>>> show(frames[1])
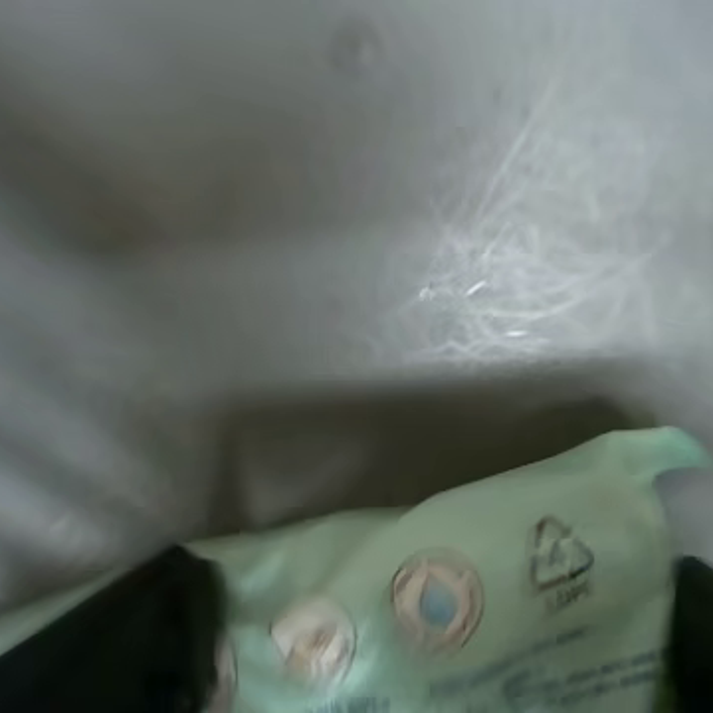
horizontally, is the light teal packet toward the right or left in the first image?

Right

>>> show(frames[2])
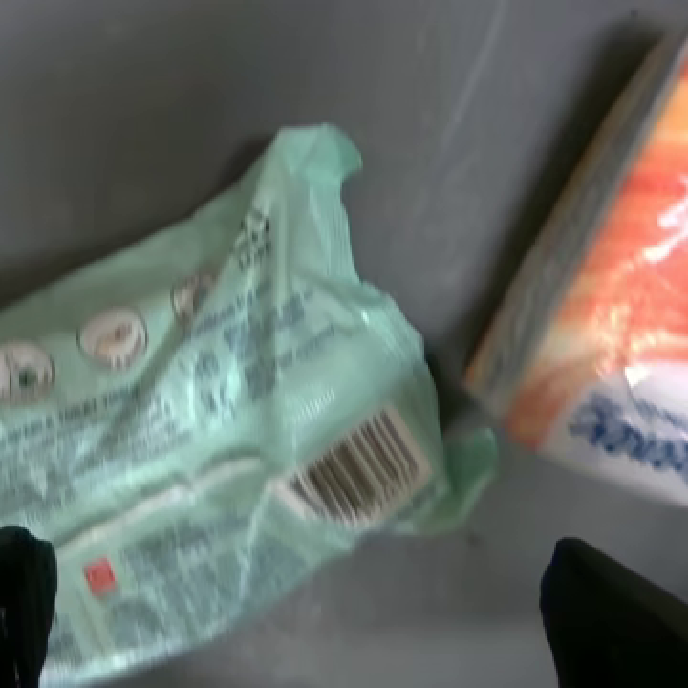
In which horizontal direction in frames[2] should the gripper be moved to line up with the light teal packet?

Left

